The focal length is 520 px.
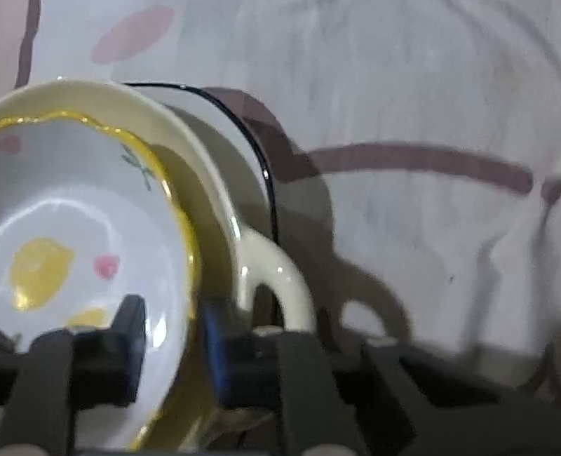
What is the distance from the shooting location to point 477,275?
20.0 centimetres

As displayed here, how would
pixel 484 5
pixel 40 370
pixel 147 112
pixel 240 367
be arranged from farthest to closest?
1. pixel 484 5
2. pixel 147 112
3. pixel 240 367
4. pixel 40 370

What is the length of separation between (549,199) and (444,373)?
14.6cm

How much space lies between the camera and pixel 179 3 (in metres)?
0.264

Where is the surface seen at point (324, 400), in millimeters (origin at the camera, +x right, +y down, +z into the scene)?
(7, 26, 76)

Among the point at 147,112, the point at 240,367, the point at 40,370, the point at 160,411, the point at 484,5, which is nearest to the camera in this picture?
the point at 40,370

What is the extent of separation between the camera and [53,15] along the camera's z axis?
0.949ft

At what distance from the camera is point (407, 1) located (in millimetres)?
231

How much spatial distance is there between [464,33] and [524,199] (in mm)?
81

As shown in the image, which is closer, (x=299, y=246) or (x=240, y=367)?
(x=240, y=367)

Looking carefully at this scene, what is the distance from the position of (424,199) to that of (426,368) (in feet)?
0.444

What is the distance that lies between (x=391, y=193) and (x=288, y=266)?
89 mm

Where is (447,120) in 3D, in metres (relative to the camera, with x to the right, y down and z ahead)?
(0.074, -0.045, 0.216)

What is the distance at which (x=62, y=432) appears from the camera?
61 millimetres

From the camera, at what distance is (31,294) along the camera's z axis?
0.211 m

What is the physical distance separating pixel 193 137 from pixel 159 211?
3.0 cm

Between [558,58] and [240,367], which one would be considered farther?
[558,58]

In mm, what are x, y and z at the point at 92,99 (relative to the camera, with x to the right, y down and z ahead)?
(-70, -49, 184)

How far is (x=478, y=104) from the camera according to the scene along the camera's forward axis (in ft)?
0.701

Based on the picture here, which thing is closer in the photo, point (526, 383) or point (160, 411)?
point (160, 411)

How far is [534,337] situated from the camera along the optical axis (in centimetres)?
18.8

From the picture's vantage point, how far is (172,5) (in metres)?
0.265

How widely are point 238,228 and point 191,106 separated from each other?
67mm
